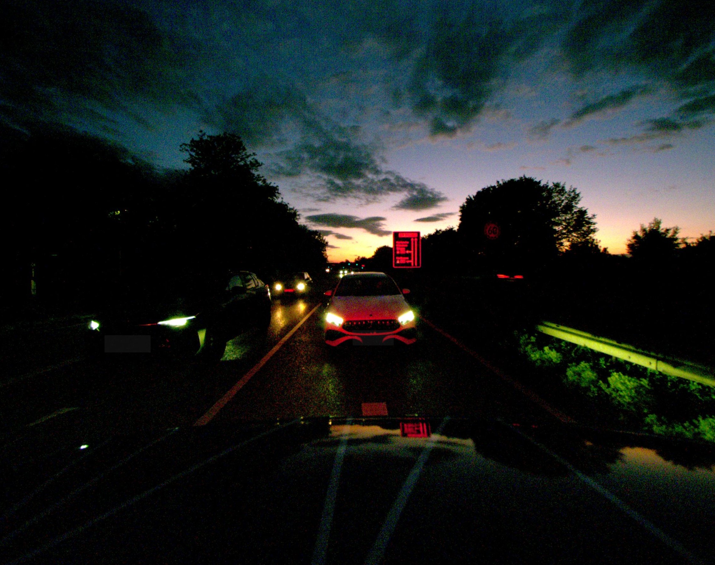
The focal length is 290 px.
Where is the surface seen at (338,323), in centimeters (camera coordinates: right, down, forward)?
(-34, 72, 513)

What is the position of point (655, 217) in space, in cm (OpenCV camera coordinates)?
(2992, -660, 2965)

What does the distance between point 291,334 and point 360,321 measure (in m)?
3.07

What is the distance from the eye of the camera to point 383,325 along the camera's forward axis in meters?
5.04

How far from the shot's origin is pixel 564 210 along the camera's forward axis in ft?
90.8

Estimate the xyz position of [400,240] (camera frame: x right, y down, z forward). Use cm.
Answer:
(385, -381, 2616)

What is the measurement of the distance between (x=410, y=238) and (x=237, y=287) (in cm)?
2157

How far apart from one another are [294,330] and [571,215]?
1267 inches

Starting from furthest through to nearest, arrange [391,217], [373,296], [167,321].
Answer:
1. [391,217]
2. [373,296]
3. [167,321]

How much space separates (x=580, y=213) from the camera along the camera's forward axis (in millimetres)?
29104

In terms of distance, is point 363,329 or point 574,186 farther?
point 574,186

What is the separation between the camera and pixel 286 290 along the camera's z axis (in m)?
16.2

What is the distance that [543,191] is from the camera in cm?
3004

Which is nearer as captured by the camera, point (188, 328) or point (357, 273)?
point (188, 328)

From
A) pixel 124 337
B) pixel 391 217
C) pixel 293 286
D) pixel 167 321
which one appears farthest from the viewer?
pixel 391 217

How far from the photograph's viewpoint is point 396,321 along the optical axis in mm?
5226

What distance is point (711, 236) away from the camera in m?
50.8

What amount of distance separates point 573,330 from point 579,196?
3299 cm

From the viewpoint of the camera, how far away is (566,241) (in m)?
29.4

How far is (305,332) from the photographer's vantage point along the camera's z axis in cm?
780

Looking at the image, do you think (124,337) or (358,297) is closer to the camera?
(124,337)

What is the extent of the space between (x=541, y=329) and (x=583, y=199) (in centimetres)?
3276

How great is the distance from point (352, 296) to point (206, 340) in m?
3.99
